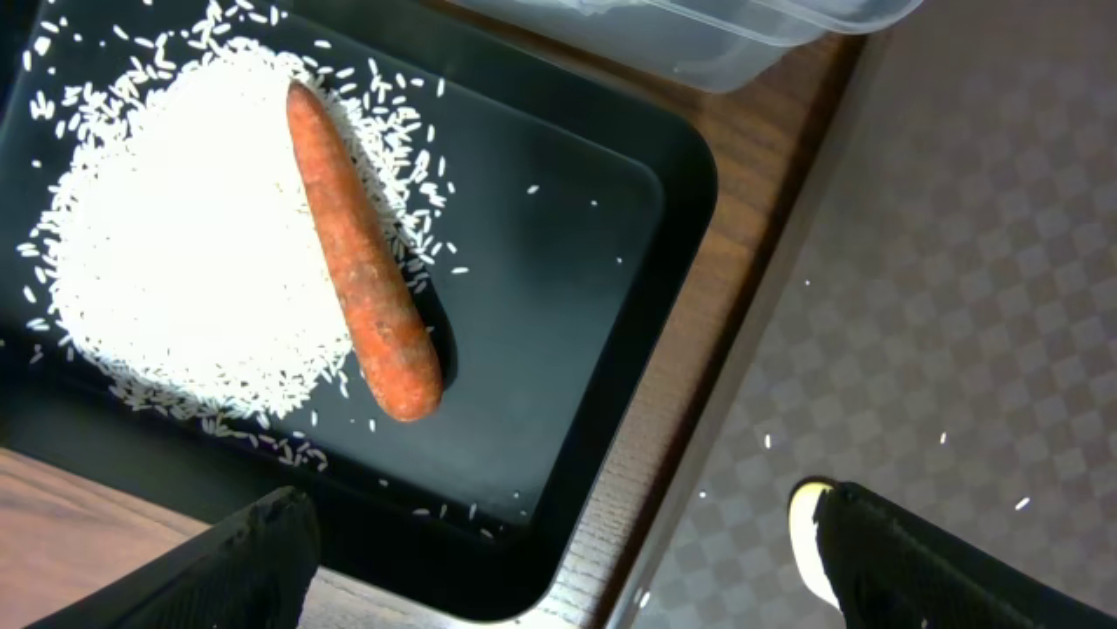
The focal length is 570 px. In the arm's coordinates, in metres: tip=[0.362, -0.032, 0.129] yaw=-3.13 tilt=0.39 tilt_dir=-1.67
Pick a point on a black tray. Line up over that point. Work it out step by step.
Black tray: pixel (555, 306)
Going straight down, the gripper lands at: (544, 377)
Offset right in the image ≈ 0.004 m
Offset up in the image ≈ 0.029 m
Image right, in the arm's axes = (cos(yaw), sin(yaw)) = (cos(-3.13), sin(-3.13)) = (-1.000, -0.012)
Image up, in the arm's axes = (-sin(yaw), cos(yaw)) = (0.012, -1.000)
Move = offset right * image right + offset up * image up = 0.004 * (-1.000, -0.012) + 0.029 * (0.012, -1.000) = (-0.004, -0.029) m
Target = tip + move = (0.362, -0.032) + (-0.004, -0.029) = (0.358, -0.061) m
Length of the move = sqrt((-0.004)^2 + (-0.029)^2) = 0.029 m
Lined up before moving (within 0.02 m)? 0.029 >= 0.02, so no
